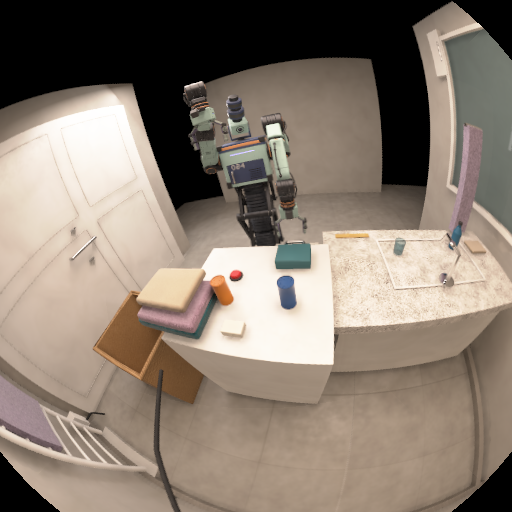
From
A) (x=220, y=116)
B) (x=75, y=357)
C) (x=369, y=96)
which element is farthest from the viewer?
(x=220, y=116)

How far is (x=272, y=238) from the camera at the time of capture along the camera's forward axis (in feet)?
4.742

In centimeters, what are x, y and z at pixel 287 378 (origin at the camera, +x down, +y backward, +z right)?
(48.0, -65.0, 12.3)

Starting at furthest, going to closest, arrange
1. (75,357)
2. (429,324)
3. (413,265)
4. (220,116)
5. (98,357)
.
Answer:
(220,116), (98,357), (75,357), (413,265), (429,324)

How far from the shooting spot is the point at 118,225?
1.639 m

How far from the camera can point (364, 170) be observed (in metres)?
3.092

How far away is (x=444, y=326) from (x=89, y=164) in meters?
2.895

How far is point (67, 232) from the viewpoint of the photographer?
108.2cm

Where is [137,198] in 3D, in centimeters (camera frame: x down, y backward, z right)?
(-65.7, -186.8, -135.5)

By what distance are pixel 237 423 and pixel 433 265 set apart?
1.562 metres

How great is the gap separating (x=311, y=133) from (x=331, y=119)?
1.553ft

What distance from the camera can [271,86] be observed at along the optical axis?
2507 mm

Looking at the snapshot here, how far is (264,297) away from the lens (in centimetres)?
76.9

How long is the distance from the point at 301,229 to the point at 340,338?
2062mm

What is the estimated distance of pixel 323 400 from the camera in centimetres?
99.7

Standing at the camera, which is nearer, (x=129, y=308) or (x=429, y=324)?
(x=429, y=324)

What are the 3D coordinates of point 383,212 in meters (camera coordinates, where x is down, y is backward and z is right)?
(-0.709, -2.637, 2.077)

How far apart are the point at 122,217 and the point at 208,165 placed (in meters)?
1.278

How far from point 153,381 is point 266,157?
144.5 centimetres

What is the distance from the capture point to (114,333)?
1121mm

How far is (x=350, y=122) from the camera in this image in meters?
2.601

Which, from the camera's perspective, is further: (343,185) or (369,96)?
(343,185)

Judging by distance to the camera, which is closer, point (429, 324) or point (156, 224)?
point (429, 324)
